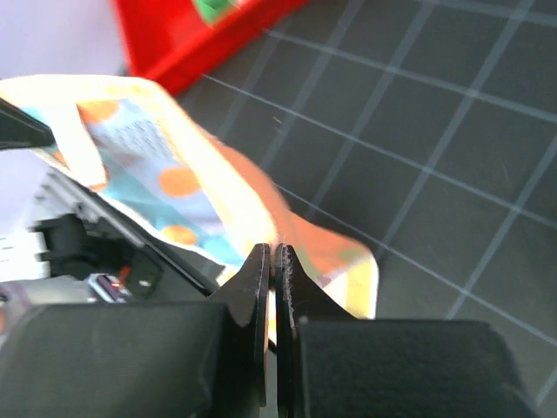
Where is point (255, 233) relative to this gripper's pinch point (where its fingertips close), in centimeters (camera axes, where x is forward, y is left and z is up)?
(0.2, 0.8, 0.7)

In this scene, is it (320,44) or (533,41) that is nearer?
(533,41)

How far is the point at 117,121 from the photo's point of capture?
20.3cm

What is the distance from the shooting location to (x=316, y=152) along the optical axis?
1.621ft

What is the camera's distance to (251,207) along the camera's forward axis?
0.158 meters

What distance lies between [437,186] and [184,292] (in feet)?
1.324

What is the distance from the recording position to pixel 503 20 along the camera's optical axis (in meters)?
0.417

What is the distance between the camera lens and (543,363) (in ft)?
1.130

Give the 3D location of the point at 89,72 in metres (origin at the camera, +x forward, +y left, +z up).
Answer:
(0.718, 0.406, 0.289)

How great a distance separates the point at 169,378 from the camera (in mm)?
30

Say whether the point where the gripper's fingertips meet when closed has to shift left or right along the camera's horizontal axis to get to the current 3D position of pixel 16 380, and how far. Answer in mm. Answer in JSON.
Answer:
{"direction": "left", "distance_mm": 20}

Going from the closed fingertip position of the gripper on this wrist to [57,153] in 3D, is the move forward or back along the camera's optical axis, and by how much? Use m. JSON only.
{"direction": "forward", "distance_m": 0.065}

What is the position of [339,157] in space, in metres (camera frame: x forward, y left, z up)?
(0.477, -0.084, 0.072)

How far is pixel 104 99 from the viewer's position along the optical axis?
19.4 centimetres

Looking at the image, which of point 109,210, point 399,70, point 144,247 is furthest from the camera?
point 109,210

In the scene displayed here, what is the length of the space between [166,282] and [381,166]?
38.7cm

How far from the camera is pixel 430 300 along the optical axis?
39.8 cm

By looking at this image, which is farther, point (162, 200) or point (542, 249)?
point (542, 249)

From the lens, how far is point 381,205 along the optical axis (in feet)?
1.450

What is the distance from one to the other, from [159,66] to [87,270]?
0.347 meters

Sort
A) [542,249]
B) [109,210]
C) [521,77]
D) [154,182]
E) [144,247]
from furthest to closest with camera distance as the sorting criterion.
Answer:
1. [109,210]
2. [144,247]
3. [521,77]
4. [542,249]
5. [154,182]

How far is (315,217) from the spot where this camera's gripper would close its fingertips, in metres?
0.332

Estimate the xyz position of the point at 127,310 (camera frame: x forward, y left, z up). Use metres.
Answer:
(0.034, 0.015, -0.010)

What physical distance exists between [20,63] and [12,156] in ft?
0.616

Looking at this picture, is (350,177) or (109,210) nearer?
(350,177)

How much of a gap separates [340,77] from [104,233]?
1.669ft

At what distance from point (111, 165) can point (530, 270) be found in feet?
1.364
